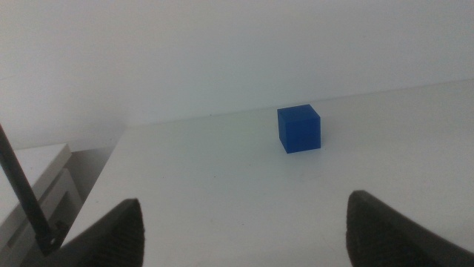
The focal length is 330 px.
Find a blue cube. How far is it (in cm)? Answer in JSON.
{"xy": [298, 118], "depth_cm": 47.3}
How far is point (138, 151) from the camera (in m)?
0.572
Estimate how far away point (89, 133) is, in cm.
66.8
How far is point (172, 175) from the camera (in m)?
0.490
